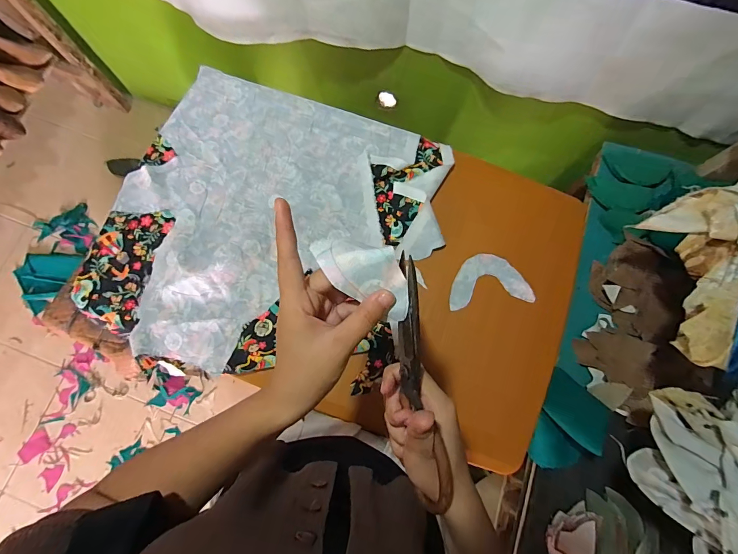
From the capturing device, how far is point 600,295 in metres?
0.667

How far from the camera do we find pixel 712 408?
0.410 meters

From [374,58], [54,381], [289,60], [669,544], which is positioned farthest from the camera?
[54,381]

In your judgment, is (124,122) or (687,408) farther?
(124,122)

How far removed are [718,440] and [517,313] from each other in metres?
0.262

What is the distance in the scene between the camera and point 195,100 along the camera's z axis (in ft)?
2.101

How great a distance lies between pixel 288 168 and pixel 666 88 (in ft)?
2.313

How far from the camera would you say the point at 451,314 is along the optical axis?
0.571 meters

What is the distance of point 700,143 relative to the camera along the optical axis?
0.729 meters

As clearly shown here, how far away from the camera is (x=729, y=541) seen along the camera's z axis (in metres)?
0.330

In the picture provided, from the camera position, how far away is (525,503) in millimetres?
615

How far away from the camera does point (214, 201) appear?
1.976ft

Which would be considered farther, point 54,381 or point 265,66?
point 54,381

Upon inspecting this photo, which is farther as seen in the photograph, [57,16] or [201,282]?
[57,16]

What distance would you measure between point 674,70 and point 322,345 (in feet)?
2.597

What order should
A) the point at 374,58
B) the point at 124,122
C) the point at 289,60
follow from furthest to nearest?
the point at 124,122 > the point at 289,60 > the point at 374,58

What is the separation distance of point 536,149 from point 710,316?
0.624 metres

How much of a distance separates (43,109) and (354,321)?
1538 mm

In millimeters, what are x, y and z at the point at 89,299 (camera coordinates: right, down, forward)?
(-433, 36, 555)

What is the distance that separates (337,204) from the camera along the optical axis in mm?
595

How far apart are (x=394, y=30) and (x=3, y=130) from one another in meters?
1.255

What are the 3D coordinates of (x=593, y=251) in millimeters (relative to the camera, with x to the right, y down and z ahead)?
(436, -49, 696)

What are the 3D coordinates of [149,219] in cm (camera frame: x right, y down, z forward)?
(-36.2, -9.5, 58.9)
